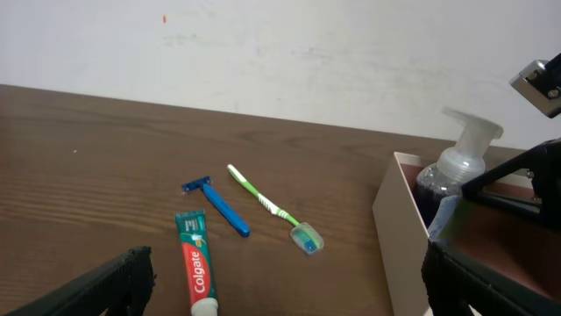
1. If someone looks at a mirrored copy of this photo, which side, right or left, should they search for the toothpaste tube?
right
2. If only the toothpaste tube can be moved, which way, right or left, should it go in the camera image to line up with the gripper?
right
